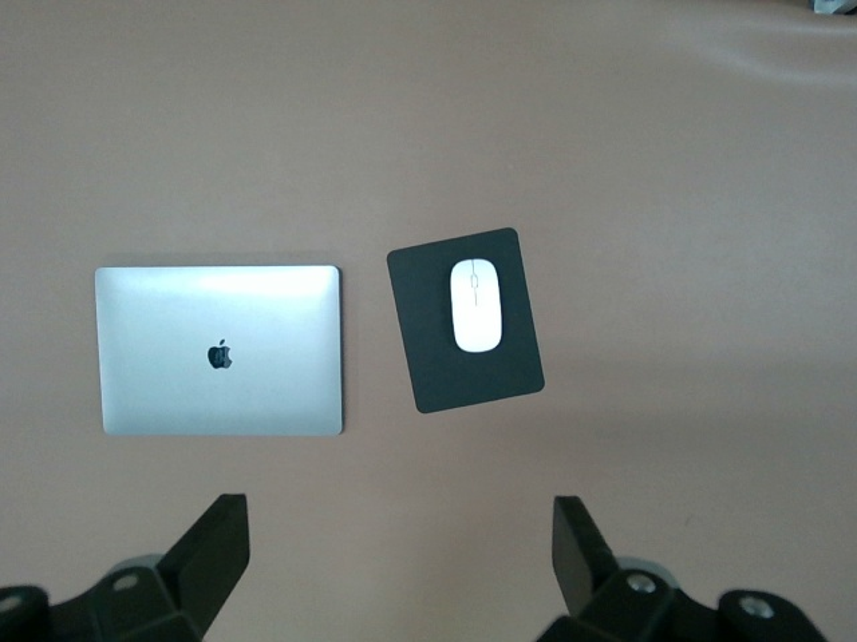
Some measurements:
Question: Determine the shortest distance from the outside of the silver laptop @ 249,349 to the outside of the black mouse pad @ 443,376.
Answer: about 62 millimetres

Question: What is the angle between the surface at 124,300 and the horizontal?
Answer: about 1 degree

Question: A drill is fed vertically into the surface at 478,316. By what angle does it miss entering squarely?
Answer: about 2 degrees

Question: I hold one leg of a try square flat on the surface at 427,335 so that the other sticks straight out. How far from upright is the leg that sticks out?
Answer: about 0 degrees

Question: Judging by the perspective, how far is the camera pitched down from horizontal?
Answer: about 87 degrees

